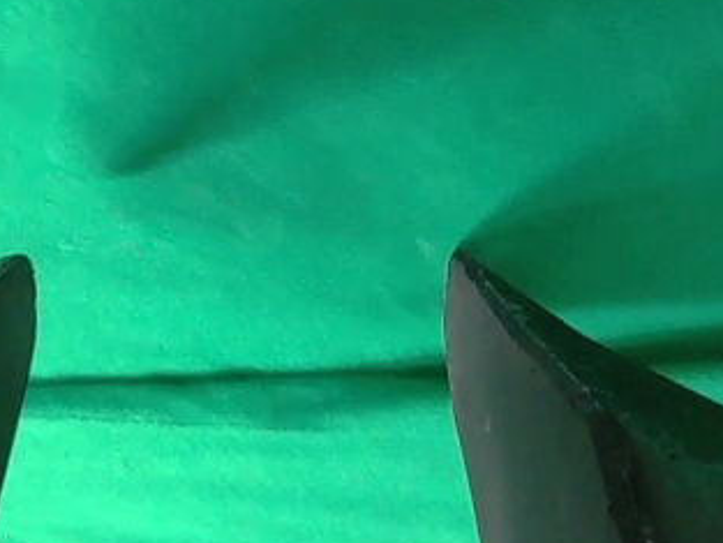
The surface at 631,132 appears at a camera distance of 4.8 in.
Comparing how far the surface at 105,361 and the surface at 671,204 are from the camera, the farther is the surface at 105,361.
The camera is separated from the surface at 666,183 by 5.0 in.
